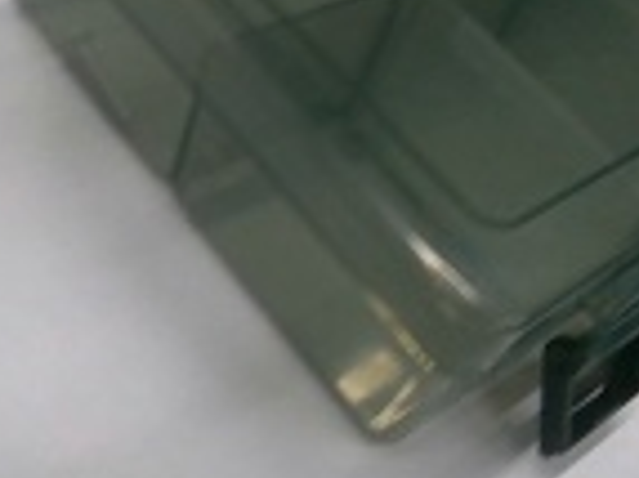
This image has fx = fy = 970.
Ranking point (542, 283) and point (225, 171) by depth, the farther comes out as point (225, 171).
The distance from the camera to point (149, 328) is 171 mm.
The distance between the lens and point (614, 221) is 156 mm.
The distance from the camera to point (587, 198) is 156 mm.
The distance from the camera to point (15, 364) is 159 mm.
